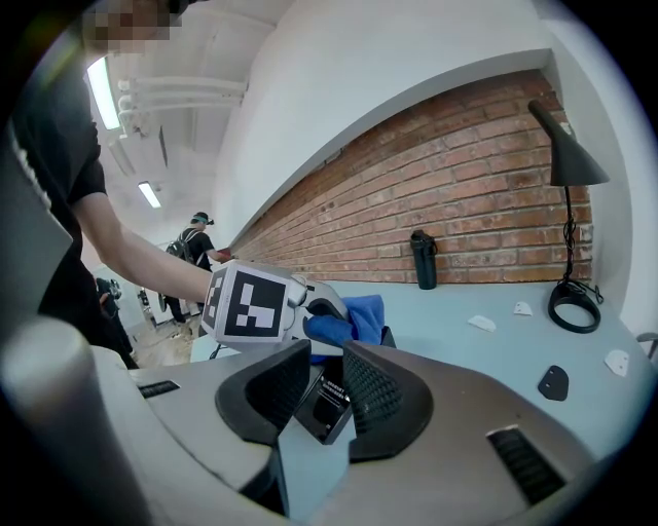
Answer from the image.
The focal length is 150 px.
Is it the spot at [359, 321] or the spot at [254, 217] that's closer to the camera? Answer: the spot at [359, 321]
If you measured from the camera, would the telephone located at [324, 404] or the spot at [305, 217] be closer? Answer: the telephone located at [324, 404]
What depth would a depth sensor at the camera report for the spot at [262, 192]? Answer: 43.7 inches
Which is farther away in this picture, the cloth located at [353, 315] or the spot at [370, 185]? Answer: the spot at [370, 185]
